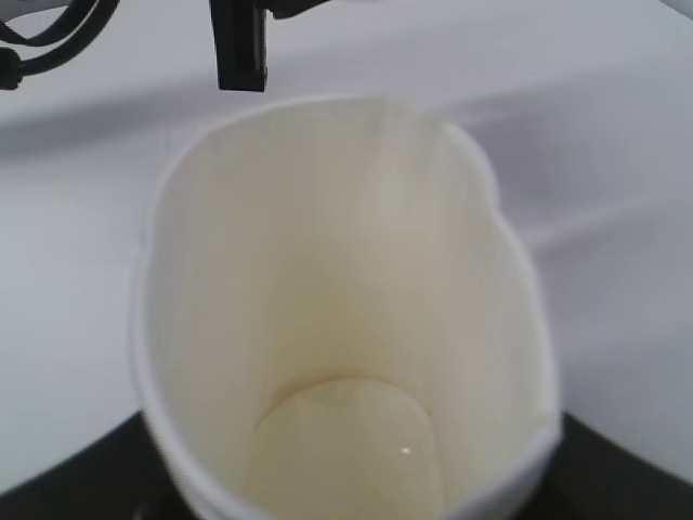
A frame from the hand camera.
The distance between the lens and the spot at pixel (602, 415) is 8.7 inches.
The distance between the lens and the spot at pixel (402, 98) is 15.9 inches.
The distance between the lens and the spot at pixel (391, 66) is 17.3 inches.
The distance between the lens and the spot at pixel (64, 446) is 9.4 inches.
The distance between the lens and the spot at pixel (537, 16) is 18.4 inches.
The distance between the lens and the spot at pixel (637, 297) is 10.2 inches.
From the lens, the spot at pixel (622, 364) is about 9.3 inches away.
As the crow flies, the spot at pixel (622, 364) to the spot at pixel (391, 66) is 11.7 inches.
